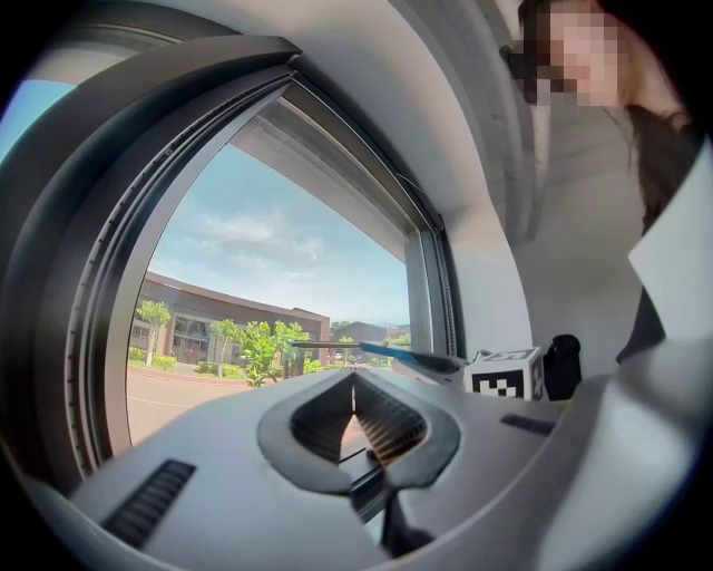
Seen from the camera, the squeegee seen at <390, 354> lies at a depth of 26.3 centimeters.
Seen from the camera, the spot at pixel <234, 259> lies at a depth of 30.2 centimeters.
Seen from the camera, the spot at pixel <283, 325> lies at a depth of 36.0 centimeters.
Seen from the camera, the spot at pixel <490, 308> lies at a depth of 54.3 centimeters.
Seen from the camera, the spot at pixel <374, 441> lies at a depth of 7.9 centimeters.
